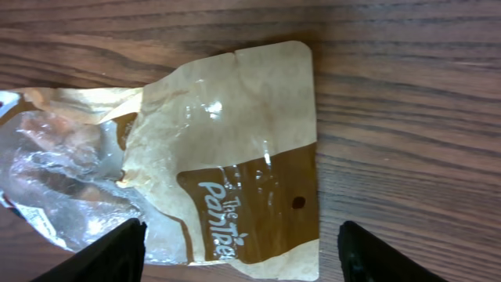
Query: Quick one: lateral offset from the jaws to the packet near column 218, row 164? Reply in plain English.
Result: Measured sideways from the fingers, the position of the packet near column 218, row 164 is 1.3cm to the left.
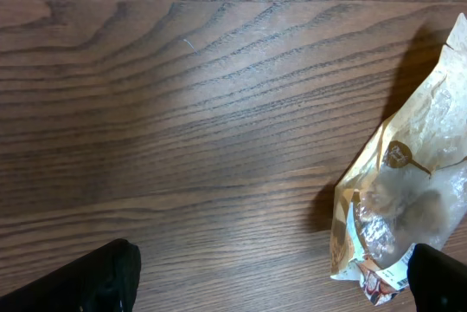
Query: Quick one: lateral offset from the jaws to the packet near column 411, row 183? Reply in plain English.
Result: Measured sideways from the fingers, the position of the packet near column 411, row 183 is 11.5cm to the right.
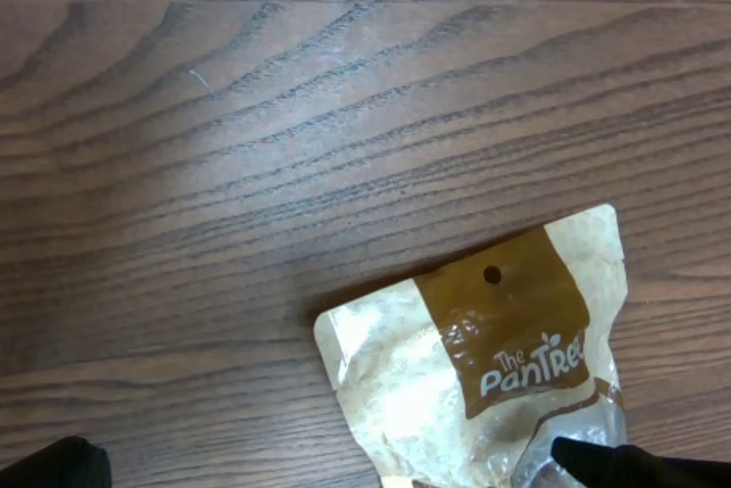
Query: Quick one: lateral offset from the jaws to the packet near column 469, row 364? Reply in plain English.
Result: Measured sideways from the fingers, the position of the packet near column 469, row 364 is 4.5cm to the right.
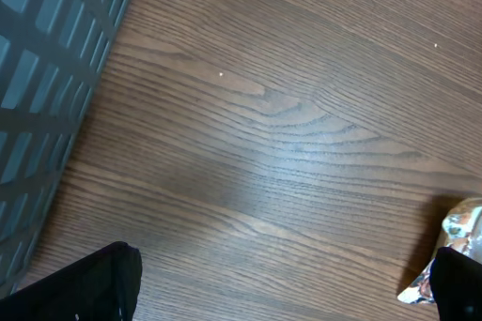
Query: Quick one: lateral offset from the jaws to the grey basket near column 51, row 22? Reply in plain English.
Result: Measured sideways from the fingers, the position of the grey basket near column 51, row 22 is 10.4cm to the left.
